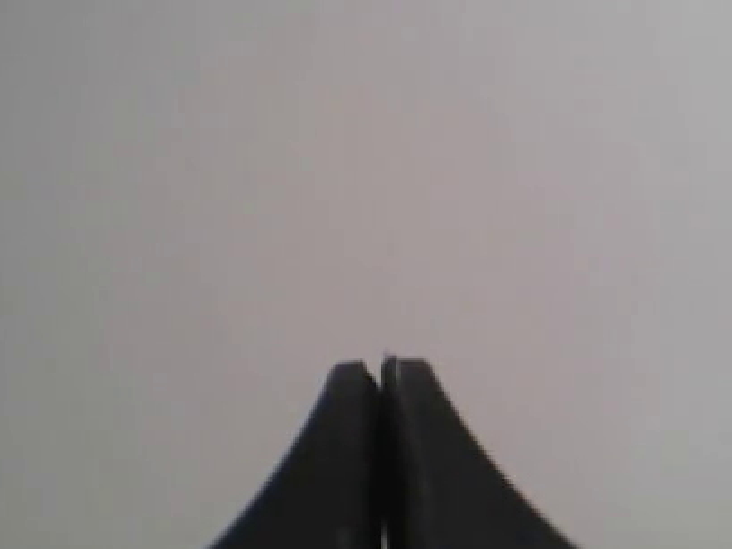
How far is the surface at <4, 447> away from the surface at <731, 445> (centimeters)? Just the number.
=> 54.2
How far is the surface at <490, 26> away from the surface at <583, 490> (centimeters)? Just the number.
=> 35.9
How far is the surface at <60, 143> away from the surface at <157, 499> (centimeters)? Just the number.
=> 27.0
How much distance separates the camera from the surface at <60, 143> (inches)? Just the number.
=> 25.2
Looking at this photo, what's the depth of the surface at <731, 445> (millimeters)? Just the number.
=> 698
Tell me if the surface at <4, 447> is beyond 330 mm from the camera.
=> yes
